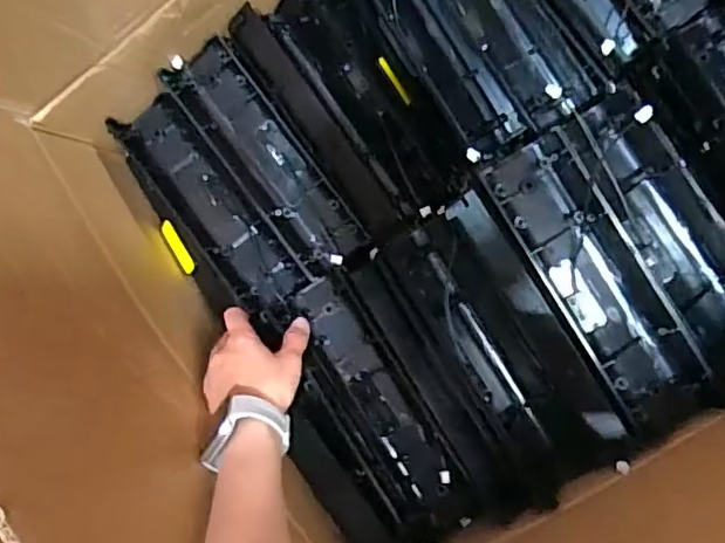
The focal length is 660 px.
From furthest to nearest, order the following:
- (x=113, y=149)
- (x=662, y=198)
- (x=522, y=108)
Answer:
1. (x=113, y=149)
2. (x=522, y=108)
3. (x=662, y=198)

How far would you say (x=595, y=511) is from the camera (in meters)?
0.523

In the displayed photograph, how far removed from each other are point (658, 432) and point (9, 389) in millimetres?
467

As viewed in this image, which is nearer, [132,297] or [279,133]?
[132,297]

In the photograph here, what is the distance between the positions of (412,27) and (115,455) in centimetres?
44.1

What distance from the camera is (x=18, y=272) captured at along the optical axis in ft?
1.429

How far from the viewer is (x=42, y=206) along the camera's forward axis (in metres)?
0.514

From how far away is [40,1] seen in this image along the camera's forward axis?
460 mm

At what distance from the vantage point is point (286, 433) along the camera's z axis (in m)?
0.490

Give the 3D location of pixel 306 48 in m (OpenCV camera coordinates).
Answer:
(-0.055, -0.220, 0.652)

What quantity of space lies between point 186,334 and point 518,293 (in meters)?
0.298

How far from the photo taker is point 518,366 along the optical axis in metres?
0.569

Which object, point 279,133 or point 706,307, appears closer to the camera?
point 706,307

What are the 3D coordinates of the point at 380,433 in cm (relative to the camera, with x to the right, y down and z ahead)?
(1.6, 14.7, 60.1)

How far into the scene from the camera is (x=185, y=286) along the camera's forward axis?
2.225 ft

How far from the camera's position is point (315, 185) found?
0.636 meters

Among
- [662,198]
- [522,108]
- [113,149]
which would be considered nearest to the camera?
[662,198]

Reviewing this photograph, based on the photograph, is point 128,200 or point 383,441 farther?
point 128,200

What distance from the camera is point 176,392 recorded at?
1.722 ft

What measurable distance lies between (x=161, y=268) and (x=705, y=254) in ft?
1.631

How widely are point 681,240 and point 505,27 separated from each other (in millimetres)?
242

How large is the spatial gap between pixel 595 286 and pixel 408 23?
291mm

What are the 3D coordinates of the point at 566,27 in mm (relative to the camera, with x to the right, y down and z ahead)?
(178, -214, 580)
